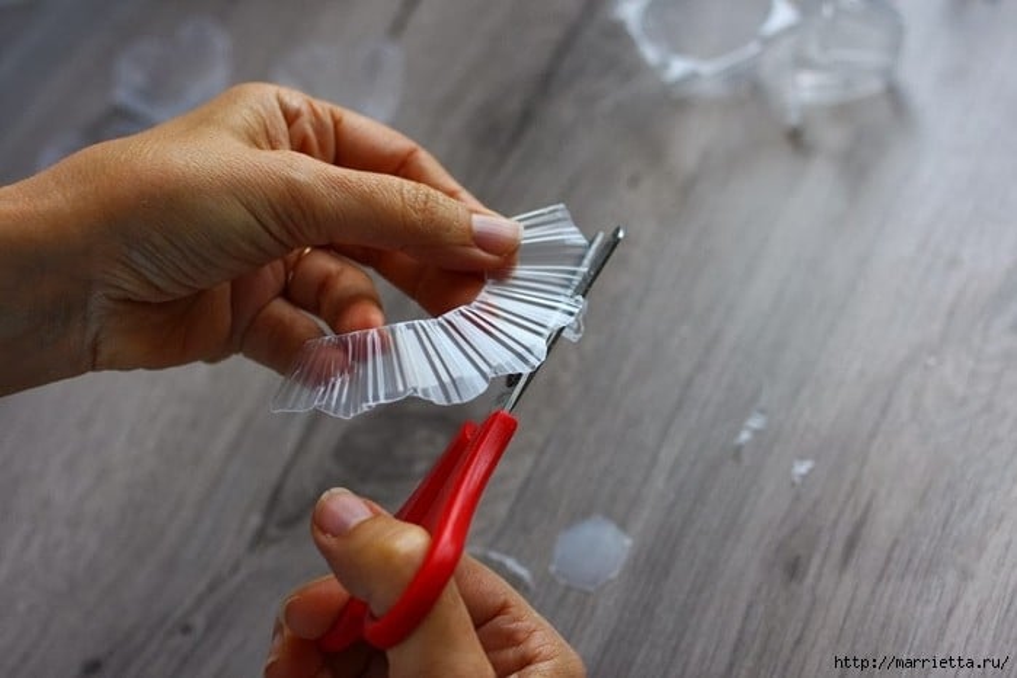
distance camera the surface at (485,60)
Looking through the camera, the surface at (485,60) is about 52.7 cm away.
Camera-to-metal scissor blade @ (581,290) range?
The metal scissor blade @ (581,290) lies at roughly 40.9 cm from the camera.
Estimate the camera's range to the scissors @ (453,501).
In this image, the depth of the scissors @ (453,501) is roughly 35.7 cm.
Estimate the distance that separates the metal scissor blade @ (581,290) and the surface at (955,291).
The distance of the metal scissor blade @ (581,290) from the surface at (955,291) is about 12.1 cm.
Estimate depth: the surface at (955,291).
The surface at (955,291) appears at a camera distance of 45.5 cm.
